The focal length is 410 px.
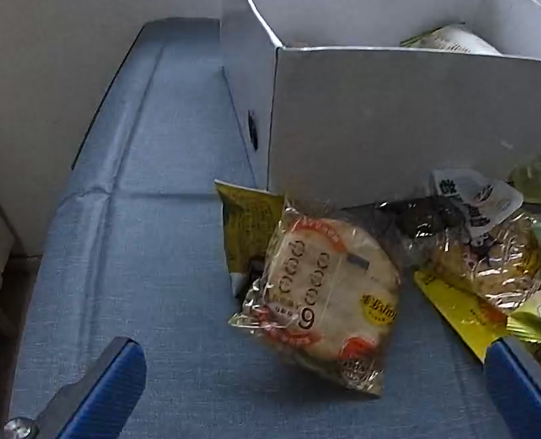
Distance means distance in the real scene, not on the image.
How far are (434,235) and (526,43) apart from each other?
26.0 centimetres

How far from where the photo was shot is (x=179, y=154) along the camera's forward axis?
30.0cm

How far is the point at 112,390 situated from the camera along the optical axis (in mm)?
91

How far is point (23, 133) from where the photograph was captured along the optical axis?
22.99 inches

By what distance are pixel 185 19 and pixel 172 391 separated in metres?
0.431

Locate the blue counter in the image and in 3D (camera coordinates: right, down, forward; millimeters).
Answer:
(165,267), at (-63, 28, 239)

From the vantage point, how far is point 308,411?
0.620 feet

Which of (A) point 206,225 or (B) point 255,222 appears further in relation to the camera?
(A) point 206,225

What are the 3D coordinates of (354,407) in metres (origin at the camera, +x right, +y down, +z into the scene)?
(0.041, 0.095, 0.190)

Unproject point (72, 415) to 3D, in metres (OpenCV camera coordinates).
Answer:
(-0.044, 0.042, 0.075)

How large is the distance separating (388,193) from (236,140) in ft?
0.400

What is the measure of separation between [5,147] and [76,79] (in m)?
0.215

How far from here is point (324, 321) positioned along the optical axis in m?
0.189

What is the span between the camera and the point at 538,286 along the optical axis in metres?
0.196

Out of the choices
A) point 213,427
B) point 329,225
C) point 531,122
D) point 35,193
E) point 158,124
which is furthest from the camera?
point 35,193

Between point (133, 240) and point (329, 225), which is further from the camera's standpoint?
point (133, 240)

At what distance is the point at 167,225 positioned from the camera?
25.8 cm

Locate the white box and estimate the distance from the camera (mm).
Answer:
(426, 106), 214 mm

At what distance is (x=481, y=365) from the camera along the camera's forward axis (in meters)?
0.202
